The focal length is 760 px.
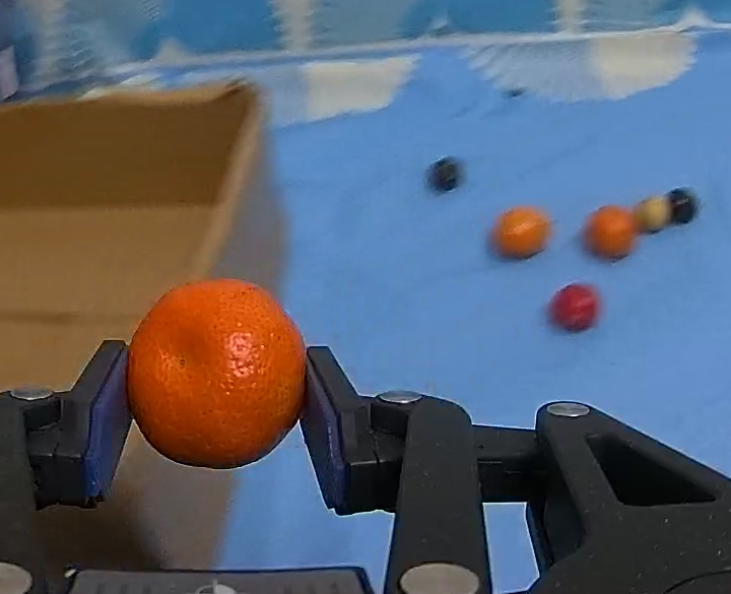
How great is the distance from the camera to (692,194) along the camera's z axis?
0.54m

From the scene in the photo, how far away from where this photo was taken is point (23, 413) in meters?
0.09

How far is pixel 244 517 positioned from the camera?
0.41 m

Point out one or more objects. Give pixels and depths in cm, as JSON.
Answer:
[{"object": "mandarin", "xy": [216, 372], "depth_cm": 12.5}]

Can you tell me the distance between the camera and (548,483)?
9.0 cm

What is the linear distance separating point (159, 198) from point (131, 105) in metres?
0.09

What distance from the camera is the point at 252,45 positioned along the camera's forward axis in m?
0.79

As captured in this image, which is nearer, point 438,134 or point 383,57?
point 438,134

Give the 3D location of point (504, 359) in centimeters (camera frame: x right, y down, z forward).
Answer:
(8.8, 4.1, 47.6)

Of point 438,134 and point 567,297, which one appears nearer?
point 567,297

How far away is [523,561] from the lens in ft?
1.18

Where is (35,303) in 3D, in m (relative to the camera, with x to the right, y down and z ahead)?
(-0.238, 0.009, 0.517)

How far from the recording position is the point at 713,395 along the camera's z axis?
425mm

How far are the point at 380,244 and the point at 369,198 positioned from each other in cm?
5.9

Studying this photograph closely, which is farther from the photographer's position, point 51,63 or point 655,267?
point 51,63

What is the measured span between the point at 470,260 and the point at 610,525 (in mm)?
483

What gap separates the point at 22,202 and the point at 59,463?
1.893 ft

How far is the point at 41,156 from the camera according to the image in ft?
1.87
